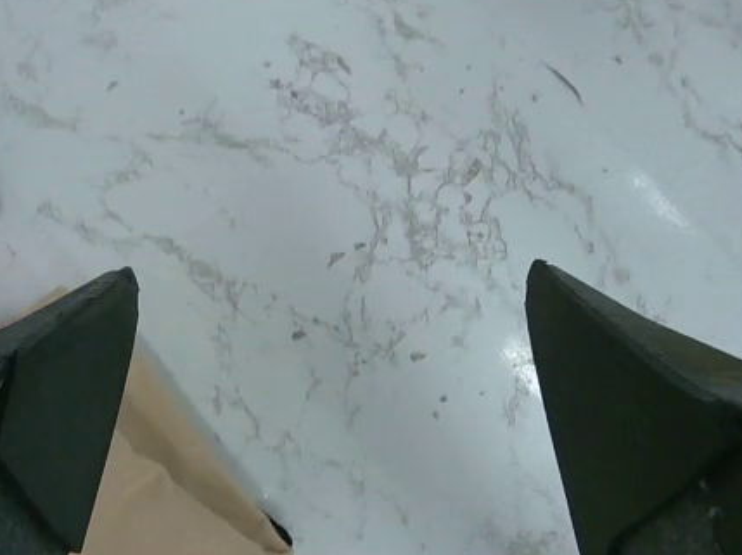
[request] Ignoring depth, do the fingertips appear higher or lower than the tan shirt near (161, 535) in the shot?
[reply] In the shot, the fingertips appear higher than the tan shirt near (161, 535).
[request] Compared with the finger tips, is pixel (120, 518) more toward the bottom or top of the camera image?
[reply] Pixel (120, 518) is closer to the bottom edge than the finger tips.
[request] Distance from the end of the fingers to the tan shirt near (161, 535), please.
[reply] Looks like 10.8 inches.
